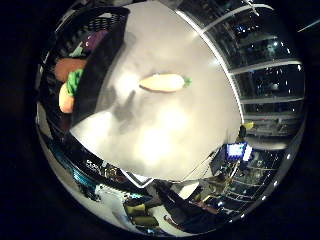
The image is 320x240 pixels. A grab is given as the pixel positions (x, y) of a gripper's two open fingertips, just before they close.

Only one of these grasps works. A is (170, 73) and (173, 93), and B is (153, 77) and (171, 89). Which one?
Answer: A

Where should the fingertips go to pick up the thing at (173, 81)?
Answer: [[160, 73], [164, 94]]

